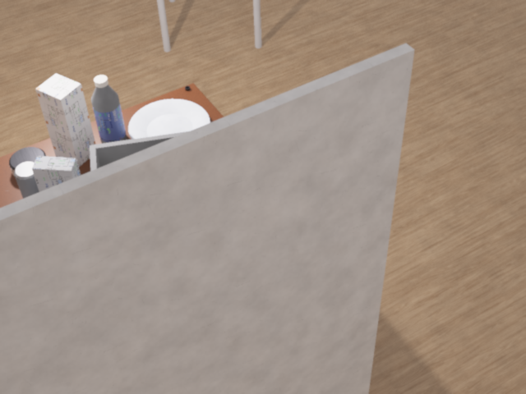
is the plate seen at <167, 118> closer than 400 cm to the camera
Yes
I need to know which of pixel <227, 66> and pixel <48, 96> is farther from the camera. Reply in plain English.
Between pixel <227, 66> and pixel <48, 96>, the object deeper in the scene is pixel <227, 66>.
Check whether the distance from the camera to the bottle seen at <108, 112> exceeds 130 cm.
Yes
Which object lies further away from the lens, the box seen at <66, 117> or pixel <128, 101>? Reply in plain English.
In terms of distance to the camera, between the box seen at <66, 117> and pixel <128, 101> the larger belongs to pixel <128, 101>.
